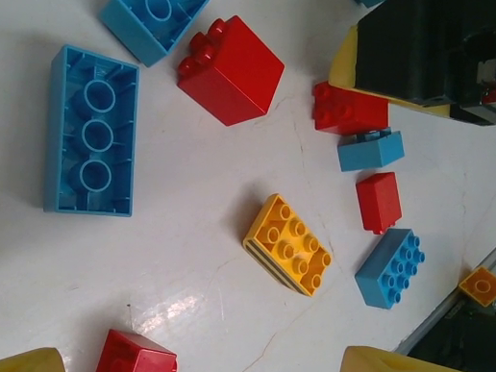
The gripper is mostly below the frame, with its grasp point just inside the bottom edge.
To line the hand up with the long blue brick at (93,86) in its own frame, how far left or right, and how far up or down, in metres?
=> Left by 0.044 metres and up by 0.057 metres.
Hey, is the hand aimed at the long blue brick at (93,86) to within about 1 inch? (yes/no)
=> No.
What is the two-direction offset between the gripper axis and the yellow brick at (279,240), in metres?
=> Right by 0.045 metres and down by 0.030 metres.
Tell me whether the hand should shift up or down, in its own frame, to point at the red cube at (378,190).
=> Down.
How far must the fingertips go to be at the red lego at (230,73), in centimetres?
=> ~13.6 centimetres.
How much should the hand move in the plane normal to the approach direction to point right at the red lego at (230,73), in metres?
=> Right by 0.014 metres and up by 0.060 metres.
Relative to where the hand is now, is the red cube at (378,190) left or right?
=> Right.
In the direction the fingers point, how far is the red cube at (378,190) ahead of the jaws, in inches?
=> ~7.8 inches.
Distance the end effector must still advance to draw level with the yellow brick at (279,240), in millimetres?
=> ~123 millimetres.
